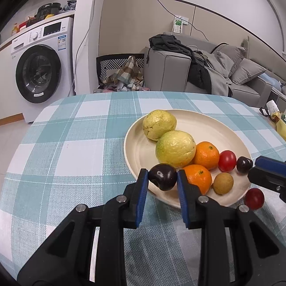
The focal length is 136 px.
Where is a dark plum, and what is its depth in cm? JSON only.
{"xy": [162, 176], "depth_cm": 11.1}
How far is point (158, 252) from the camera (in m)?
0.099
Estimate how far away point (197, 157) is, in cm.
17.1
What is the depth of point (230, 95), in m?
1.041
